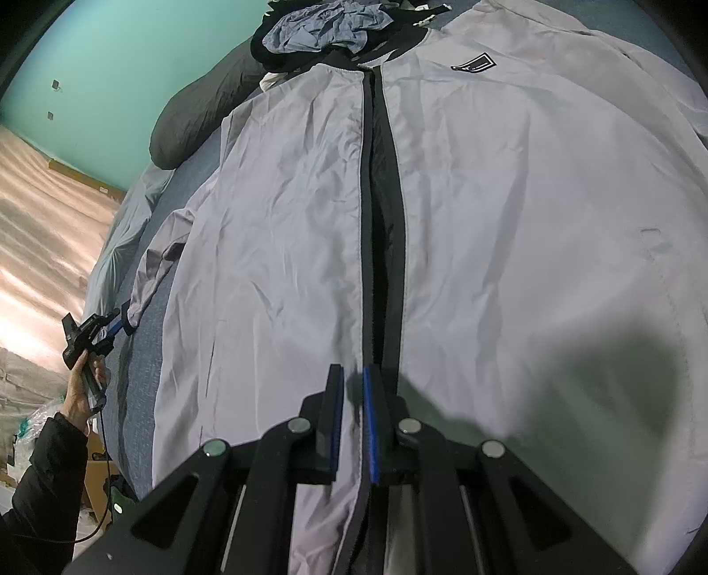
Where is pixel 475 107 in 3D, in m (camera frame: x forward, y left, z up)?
(0.140, -0.087, 0.138)

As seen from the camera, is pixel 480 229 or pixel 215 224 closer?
pixel 480 229

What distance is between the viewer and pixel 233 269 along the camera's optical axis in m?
0.236

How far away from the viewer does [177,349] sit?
233 millimetres

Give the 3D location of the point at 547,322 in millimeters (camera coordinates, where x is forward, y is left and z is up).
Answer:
(85, -76, -7)

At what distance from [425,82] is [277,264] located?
0.209 m

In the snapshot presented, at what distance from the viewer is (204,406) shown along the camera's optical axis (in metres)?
0.199

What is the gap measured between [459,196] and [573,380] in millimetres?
107

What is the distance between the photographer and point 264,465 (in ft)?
0.202

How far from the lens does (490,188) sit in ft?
0.395

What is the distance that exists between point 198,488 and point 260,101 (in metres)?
0.419

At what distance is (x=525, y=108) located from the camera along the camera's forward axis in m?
0.117

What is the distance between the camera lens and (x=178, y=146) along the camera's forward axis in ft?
2.470

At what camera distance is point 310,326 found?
0.158m

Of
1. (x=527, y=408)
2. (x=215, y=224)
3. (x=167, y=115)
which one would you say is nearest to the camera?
(x=527, y=408)

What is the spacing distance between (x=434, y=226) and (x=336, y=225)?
0.070 metres

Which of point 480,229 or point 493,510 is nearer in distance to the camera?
point 493,510

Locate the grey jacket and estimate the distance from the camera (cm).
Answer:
[275,220], 22.3 cm
